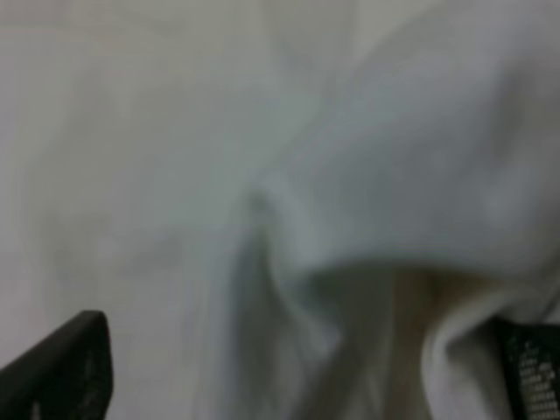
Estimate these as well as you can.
Query: camera to point x=557, y=374 longer than camera to point x=138, y=16?
Result: no
Query: I'm wondering how far point x=17, y=31 is from point x=28, y=402. Reply in plain English.
Result: The 3D distance between point x=28, y=402 and point x=17, y=31 comes to 145 mm.
Query: What depth would a depth sensor at the camera report for point x=17, y=31? Reply in plain English.
Result: Seen from the camera, point x=17, y=31 lies at a depth of 185 mm.
